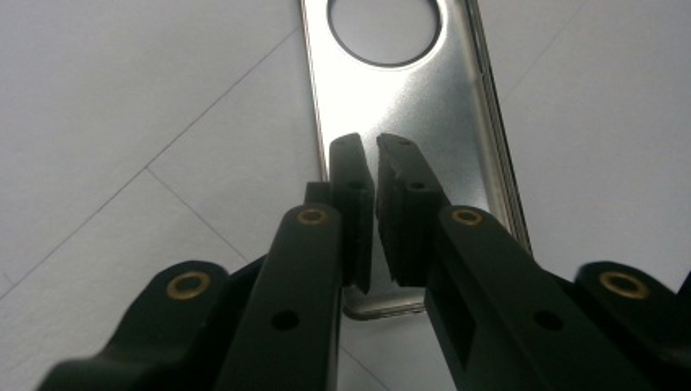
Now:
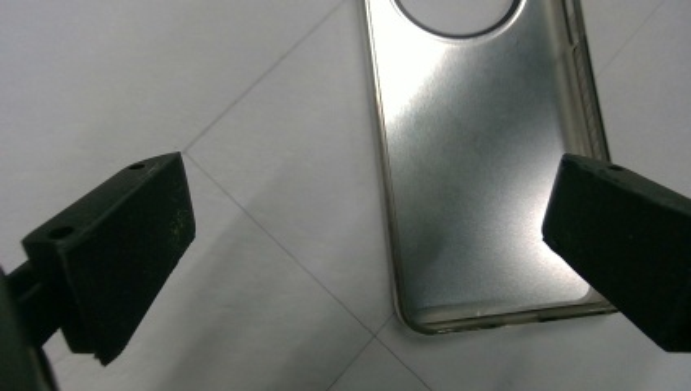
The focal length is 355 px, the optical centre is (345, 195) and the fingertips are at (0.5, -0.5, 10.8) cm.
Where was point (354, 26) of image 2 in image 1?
[298, 57]
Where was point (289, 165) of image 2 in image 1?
[241, 177]
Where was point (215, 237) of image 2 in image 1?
[174, 242]
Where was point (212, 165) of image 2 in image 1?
[172, 178]
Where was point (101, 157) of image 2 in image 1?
[70, 172]
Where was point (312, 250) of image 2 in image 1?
[261, 251]
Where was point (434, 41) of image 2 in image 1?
[368, 70]
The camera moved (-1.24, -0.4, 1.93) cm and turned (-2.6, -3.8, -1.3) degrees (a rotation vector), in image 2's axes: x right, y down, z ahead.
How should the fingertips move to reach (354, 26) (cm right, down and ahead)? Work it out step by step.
In image 1: (298, 57)
Lens distortion: small
Corrected for the turn = (298, 57) rotated by (2.6, 3.8, 1.3) degrees = (324, 38)
Shift in x = 324 - 354 = -30 px
Pixels from centre = 324 - 345 = -21 px
Depth = (focal length * move right - pixels from centre * move ahead) / shift = (355 * (-1.24) - (-21) * 1.93) / (-30) = (-440.2 - (-40.53)) / (-30) = -399.67 / (-30) = 13.3 cm
Right of the camera = (x - centre x) * depth / focal length = (354 - 345) * 13.3 / 355 = 0.3 cm
Down from the camera = (y - centre y) * depth / focal length = (26 - 195) * 13.3 / 355 = -6.3 cm
From the fingertips = (right, down, depth) - fingertips = (0.3, -6.3, 13.3) - (0.5, -0.5, 10.8) = (-0.2, -5.8, 2.5) cm
Is that point where the fingertips would close? no
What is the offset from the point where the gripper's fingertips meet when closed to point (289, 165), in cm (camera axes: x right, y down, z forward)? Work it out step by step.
In image 1: (241, 177)
Lens distortion: small
Corrected for the turn = (241, 177) rotated by (2.6, 3.8, 1.3) degrees = (266, 159)
Shift in x = 266 - 289 = -23 px
Pixels from centre = 266 - 345 = -79 px
Depth = (focal length * move right - pixels from centre * move ahead) / shift = (355 * (-1.24) - (-79) * 1.93) / (-23) = (-440.2 - (-152.47)) / (-23) = -287.73 / (-23) = 12.5 cm
Right of the camera = (x - centre x) * depth / focal length = (289 - 345) * 12.5 / 355 = -2.0 cm
Down from the camera = (y - centre y) * depth / focal length = (165 - 195) * 12.5 / 355 = -1.1 cm
From the fingertips = (right, down, depth) - fingertips = (-2.0, -1.1, 12.5) - (0.5, -0.5, 10.8) = (-2.5, -0.6, 1.7) cm
Is that point where the fingertips would close? no
